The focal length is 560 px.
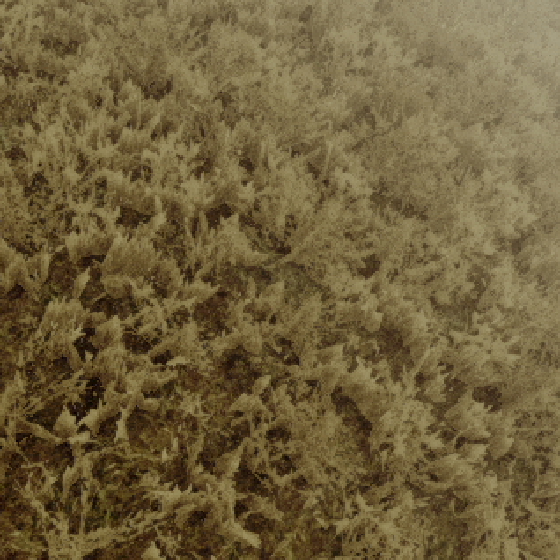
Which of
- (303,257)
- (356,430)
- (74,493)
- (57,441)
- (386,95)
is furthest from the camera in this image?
(386,95)

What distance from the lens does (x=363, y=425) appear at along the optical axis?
3.92 metres

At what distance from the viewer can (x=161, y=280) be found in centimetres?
390

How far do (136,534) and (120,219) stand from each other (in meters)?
2.02

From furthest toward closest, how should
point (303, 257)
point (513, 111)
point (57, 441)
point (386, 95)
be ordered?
1. point (513, 111)
2. point (386, 95)
3. point (303, 257)
4. point (57, 441)

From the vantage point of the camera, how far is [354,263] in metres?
4.52

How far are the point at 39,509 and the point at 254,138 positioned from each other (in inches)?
117

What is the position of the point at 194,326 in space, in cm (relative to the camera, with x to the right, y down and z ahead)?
(-50, 25, 340)

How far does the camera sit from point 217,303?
13.1ft

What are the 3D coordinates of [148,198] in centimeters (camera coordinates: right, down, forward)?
(-92, -60, 397)

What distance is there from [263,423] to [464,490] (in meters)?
1.47

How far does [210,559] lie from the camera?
326 cm

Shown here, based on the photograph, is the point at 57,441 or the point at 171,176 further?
the point at 171,176

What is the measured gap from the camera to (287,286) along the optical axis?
4.24m

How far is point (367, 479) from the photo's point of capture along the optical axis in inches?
148

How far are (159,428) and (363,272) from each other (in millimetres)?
1986

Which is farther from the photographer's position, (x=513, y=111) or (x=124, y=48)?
(x=513, y=111)

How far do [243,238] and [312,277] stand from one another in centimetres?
66

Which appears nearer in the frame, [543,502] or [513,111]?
[543,502]

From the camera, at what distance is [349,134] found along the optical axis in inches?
186

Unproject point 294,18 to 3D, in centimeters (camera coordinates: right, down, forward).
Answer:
(16, -269, 549)

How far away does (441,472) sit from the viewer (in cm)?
387

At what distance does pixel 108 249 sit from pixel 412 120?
2601 millimetres
